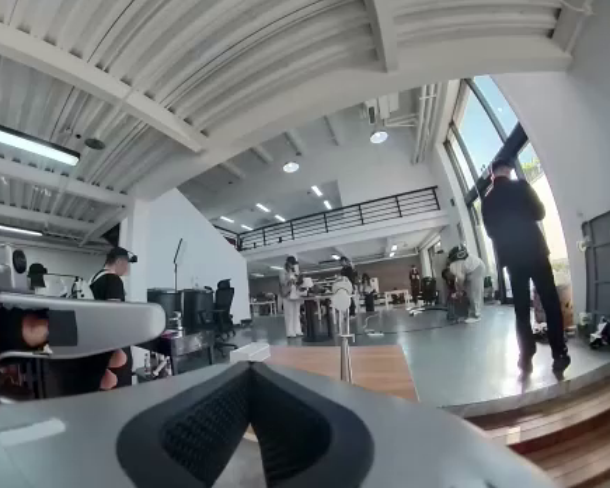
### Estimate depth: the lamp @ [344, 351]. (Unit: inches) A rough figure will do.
It's about 27 in away.

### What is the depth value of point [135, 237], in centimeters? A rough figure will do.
It's 240 cm away.

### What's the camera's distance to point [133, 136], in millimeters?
Maybe 1722 mm.

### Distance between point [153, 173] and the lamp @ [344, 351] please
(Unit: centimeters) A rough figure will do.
Best guess: 307 cm.

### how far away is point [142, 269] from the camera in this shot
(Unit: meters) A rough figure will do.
Estimated at 2.42 m.

